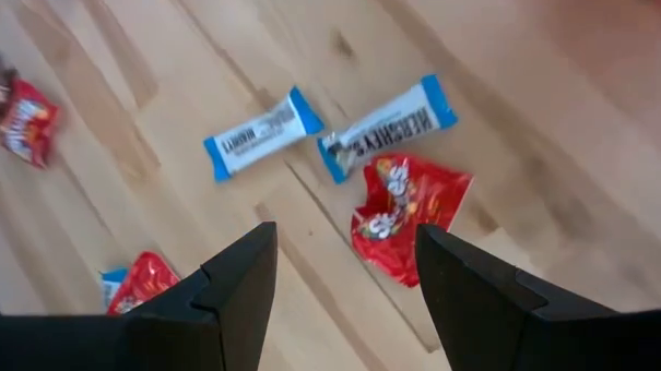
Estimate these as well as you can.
(1) distance from camera to the surface at (118, 13)?
Solution: 0.294 meters.
(2) depth from camera for the red packet at (410, 211)
Solution: 0.219 meters.
(3) I need the actual distance from the surface at (351, 356) to the red packet at (410, 211), not the on-screen one.
Solution: 0.118 meters.
(4) what depth is the surface at (351, 356) at
Solution: 0.256 meters.
(5) Tell me the distance from the viewpoint to the surface at (485, 244).
Solution: 0.224 meters.
